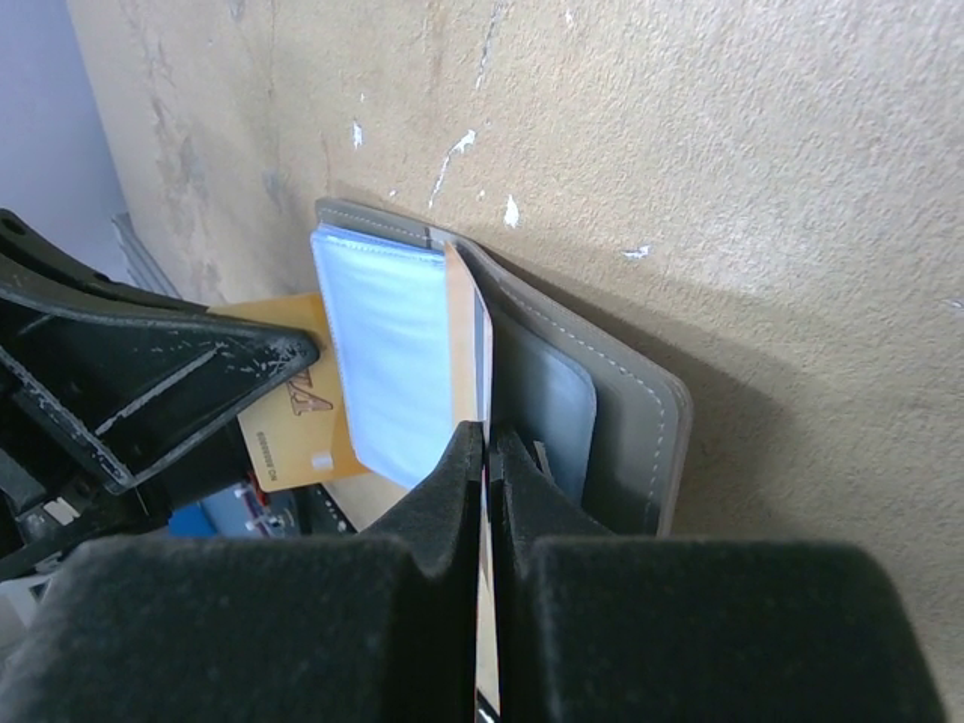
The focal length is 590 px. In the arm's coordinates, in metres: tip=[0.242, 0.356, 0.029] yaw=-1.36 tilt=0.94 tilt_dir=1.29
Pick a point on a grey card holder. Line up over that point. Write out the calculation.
Grey card holder: at (637, 430)
Where the gripper would land: (540, 407)
Gap right in the image ≈ 0.040 m
Gap up in the image ≈ 0.019 m (as if seen from straight overhead; perspective puts the point's pixel below the landing spot)
Image right, in the arm's axes = (cos(yaw), sin(yaw)) = (cos(-1.36), sin(-1.36)) = (0.209, -0.978)
Image up, in the arm's axes = (-sin(yaw), cos(yaw)) = (0.978, 0.209)
Move = gap right × image right + gap up × image up = 0.040 × (0.209, -0.978) + 0.019 × (0.978, 0.209) = (0.027, -0.035) m
New position = tip + move = (0.242, 0.356) + (0.027, -0.035) = (0.269, 0.321) m
Distance to move = √(0.027² + (-0.035)²) = 0.044 m
Lined up already (within 0.02 m)? 0.044 ≥ 0.02, so no
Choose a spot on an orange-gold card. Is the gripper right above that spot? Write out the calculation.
Orange-gold card: at (295, 428)
Where the gripper would land: (540, 407)
Gap right in the image ≈ -0.108 m
Gap up in the image ≈ -0.050 m
Image right, in the arm's axes = (cos(yaw), sin(yaw)) = (cos(-1.36), sin(-1.36)) = (0.209, -0.978)
Image up, in the arm's axes = (-sin(yaw), cos(yaw)) = (0.978, 0.209)
Move = gap right × image right + gap up × image up = -0.108 × (0.209, -0.978) + (-0.050) × (0.978, 0.209) = (-0.071, 0.095) m
New position = tip + move = (0.242, 0.356) + (-0.071, 0.095) = (0.171, 0.451) m
Distance to move = √((-0.071)² + 0.095²) = 0.119 m
Lined up (within 0.02 m)? 0.119 ≥ 0.02, so no
